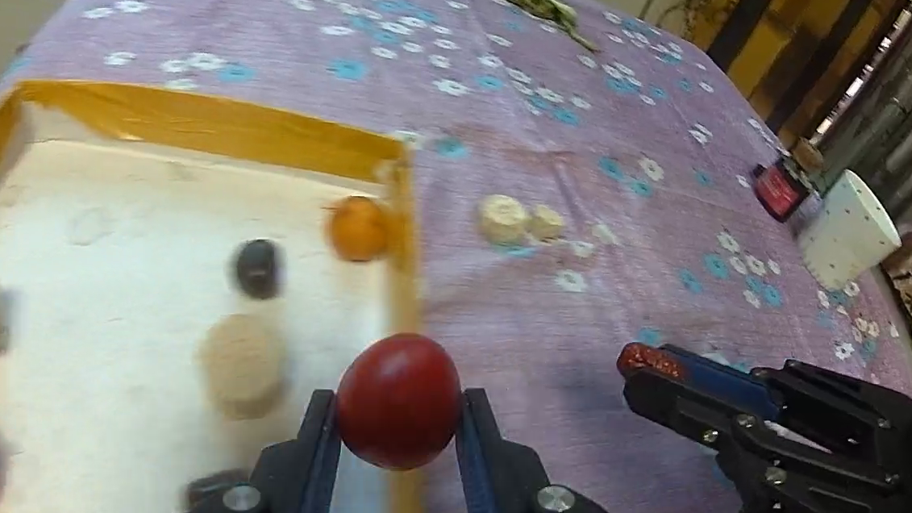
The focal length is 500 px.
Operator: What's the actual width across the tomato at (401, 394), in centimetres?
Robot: From the image, the width of the tomato at (401, 394) is estimated at 2.8 cm.
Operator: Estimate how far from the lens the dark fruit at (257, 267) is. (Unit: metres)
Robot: The dark fruit at (257, 267) lies at roughly 0.212 m from the camera.
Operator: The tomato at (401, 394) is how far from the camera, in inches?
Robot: The distance from the camera to the tomato at (401, 394) is 4.1 in.
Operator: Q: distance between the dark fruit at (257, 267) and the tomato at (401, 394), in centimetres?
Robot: In the real scene, the dark fruit at (257, 267) and the tomato at (401, 394) are separated by 12.7 cm, point to point.
